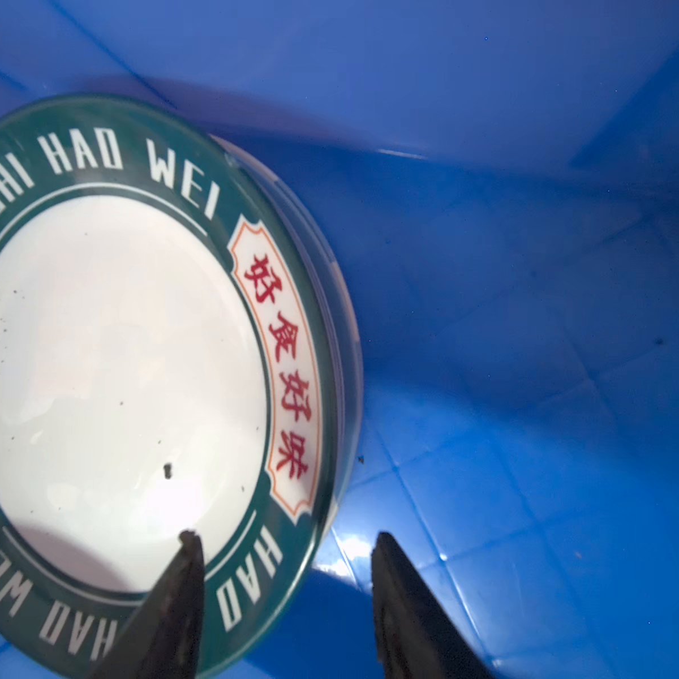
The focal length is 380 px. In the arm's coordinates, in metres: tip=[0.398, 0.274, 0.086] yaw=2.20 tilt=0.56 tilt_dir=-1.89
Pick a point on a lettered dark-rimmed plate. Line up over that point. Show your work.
Lettered dark-rimmed plate: at (112, 361)
Going straight down, the gripper lands at: (308, 517)
Offset right in the image ≈ -0.087 m
Offset up in the image ≈ 0.041 m
Image right, in the arm's axes = (cos(yaw), sin(yaw)) = (cos(2.20), sin(2.20)) = (-0.589, 0.808)
Image up, in the arm's axes = (-sin(yaw), cos(yaw)) = (-0.808, -0.589)
Move = offset right × image right + offset up × image up = -0.087 × (-0.589, 0.808) + 0.041 × (-0.808, -0.589) = (0.018, -0.094) m
Target = tip + move = (0.398, 0.274) + (0.018, -0.094) = (0.416, 0.180) m
Distance to move = √(0.018² + (-0.094)²) = 0.096 m
Already lined up (within 0.02 m)? 0.096 ≥ 0.02, so no
